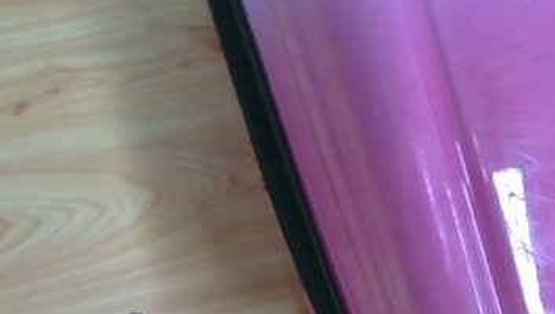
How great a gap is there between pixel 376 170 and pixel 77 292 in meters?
0.251

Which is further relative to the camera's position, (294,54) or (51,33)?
(51,33)

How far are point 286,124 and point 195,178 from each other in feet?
0.466

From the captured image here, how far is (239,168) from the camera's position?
41.4 cm

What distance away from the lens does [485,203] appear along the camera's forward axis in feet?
0.628

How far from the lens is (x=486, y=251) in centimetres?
19.1

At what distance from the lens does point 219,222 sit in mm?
409

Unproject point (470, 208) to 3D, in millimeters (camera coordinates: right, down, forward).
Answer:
(56, 15, 192)

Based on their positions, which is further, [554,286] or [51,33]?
[51,33]

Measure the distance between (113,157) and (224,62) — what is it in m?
0.086

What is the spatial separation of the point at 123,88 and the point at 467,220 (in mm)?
268

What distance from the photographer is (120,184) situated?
40.5cm

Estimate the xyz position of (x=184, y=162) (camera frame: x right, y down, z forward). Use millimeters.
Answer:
(-54, 4, 410)

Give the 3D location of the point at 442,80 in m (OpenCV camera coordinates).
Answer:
(0.047, -0.021, 0.193)

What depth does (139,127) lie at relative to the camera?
0.410 m

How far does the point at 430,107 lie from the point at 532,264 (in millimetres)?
55

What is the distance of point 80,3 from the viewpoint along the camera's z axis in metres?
0.414

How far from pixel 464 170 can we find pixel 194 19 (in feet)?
0.866

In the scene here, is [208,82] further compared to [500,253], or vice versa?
[208,82]

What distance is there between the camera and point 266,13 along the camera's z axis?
263 millimetres

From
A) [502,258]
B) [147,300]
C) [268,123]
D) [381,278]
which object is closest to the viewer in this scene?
[502,258]

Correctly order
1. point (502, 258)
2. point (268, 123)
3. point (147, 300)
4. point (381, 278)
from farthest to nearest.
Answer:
point (147, 300) > point (268, 123) > point (381, 278) > point (502, 258)

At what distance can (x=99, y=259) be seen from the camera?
1.308 ft
